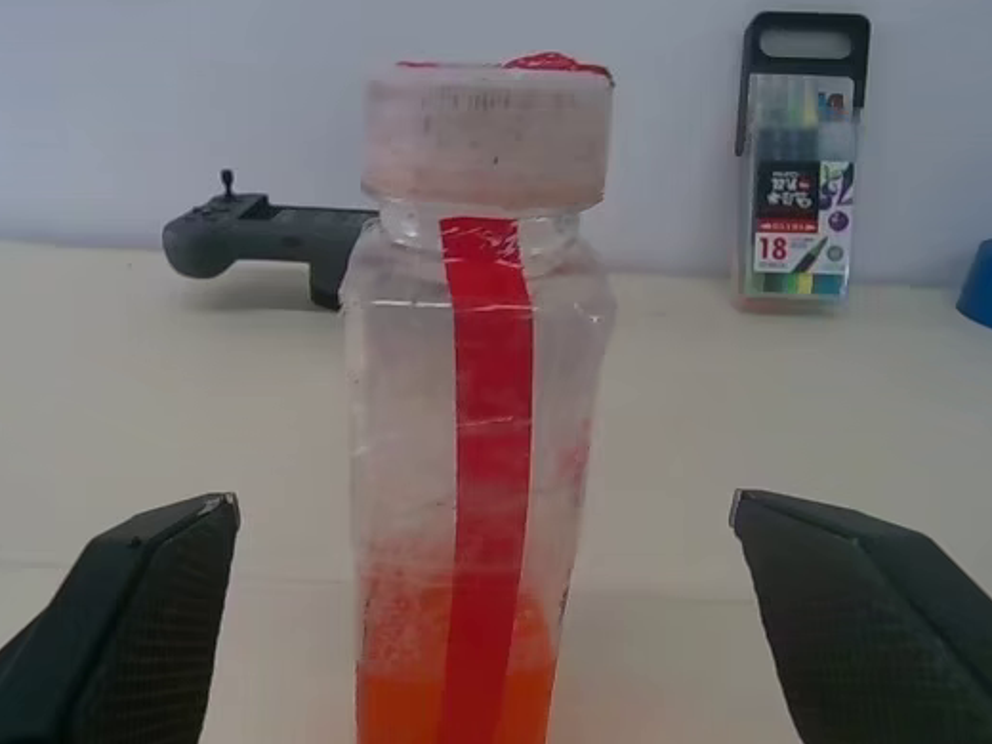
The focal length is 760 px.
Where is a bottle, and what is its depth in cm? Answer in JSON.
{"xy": [474, 292], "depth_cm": 11.3}
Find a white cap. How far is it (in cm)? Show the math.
Position in the image: (508, 136)
Edge pixels: (367, 124), (607, 135)
Apparent span = √((607 − 367)² + (135 − 124)²) = 240 px
Actual span ≈ 3.6 cm
Distance = focal length × actual span / apparent span = 760 × 3.6 / 240 = 11.4 cm
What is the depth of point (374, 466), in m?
0.127
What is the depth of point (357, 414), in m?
0.126
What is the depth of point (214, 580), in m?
0.092
